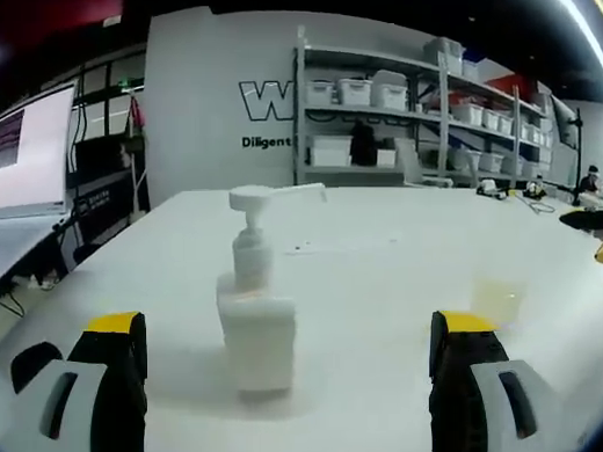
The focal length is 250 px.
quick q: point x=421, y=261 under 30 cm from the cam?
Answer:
no
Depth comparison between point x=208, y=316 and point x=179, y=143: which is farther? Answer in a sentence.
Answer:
Between point x=208, y=316 and point x=179, y=143, the more distant from the lens is point x=179, y=143.
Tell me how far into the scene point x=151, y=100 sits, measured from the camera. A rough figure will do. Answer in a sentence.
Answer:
The z-distance from the camera to point x=151, y=100 is 205 cm.
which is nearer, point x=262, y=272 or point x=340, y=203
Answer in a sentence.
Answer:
Of point x=262, y=272 and point x=340, y=203, the lower depth value goes to point x=262, y=272.
